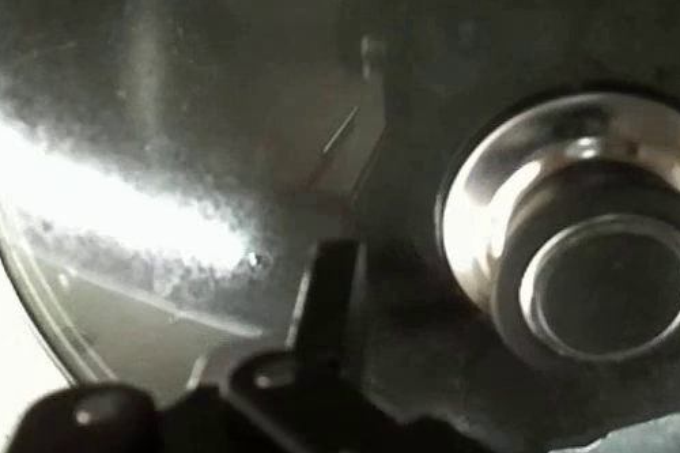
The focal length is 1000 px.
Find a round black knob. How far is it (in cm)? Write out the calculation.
Pixel: (614, 265)
Edges: (608, 367), (616, 162)
Size in pixels = sqrt((616 - 608)^2 + (367 - 162)^2) = 205 px
Real size: about 4.0 cm
Depth = focal length * real size / size in pixels = 1000 * 4.0 / 205 = 19.5 cm
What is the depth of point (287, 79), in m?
0.201
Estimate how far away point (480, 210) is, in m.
0.198
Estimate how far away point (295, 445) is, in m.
0.103
